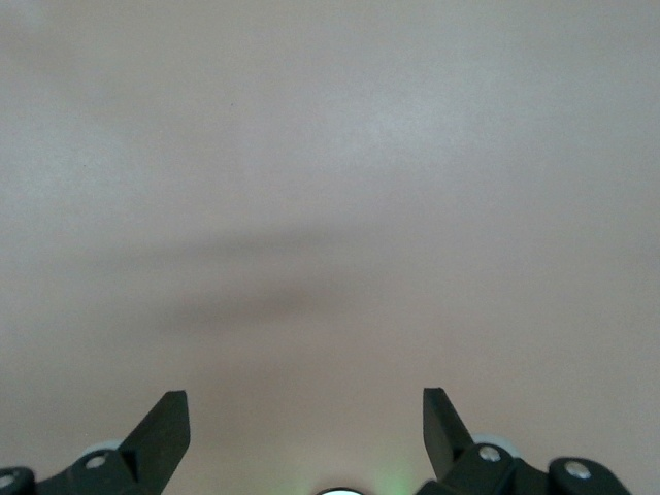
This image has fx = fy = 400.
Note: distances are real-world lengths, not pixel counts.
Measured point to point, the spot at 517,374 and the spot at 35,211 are 82.4 cm apart.
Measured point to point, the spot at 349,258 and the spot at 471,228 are 19.5 cm apart.
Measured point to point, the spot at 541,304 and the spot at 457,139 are 29.6 cm apart.
